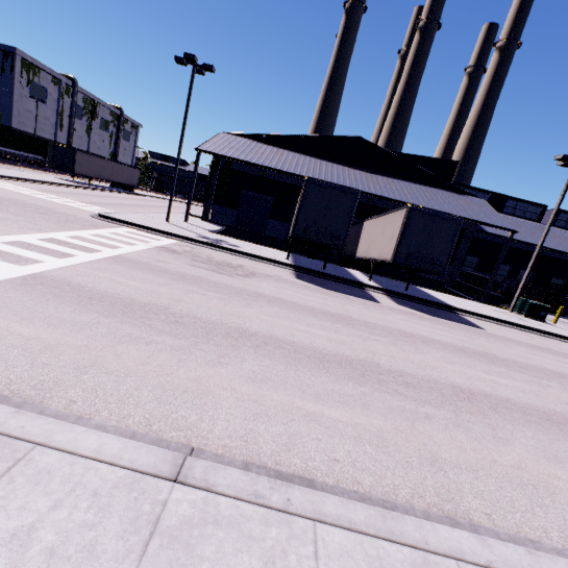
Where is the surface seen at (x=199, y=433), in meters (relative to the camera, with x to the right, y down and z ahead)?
(-1.01, 1.78, 3.87)

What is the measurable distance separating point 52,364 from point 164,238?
1376cm

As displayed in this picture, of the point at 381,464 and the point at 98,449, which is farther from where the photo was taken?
the point at 381,464

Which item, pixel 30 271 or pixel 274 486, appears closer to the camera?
pixel 274 486

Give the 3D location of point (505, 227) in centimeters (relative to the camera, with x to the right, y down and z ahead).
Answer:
(1603, -405, 2529)

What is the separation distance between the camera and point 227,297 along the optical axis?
9718mm

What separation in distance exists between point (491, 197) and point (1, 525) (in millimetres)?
46349

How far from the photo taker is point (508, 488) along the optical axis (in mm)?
4529

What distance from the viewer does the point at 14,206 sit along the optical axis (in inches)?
582

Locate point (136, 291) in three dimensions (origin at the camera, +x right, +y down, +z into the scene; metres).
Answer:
(-3.70, 0.18, 8.11)

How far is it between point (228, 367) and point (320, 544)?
10.8ft

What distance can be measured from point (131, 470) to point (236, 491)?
93 cm

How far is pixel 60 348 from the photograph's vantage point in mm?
4768

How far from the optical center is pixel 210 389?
4.83 meters

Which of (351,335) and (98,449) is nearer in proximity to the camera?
(98,449)

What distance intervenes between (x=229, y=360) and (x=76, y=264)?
19.6 feet

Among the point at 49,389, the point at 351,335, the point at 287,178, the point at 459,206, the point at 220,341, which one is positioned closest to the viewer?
the point at 49,389

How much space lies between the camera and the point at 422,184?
30244 mm

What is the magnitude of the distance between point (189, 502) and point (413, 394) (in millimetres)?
5176

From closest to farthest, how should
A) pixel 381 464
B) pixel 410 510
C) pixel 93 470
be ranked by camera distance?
1. pixel 93 470
2. pixel 410 510
3. pixel 381 464

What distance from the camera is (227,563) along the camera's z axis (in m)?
2.29

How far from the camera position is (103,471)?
8.87 ft

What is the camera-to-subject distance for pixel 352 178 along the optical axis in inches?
1062
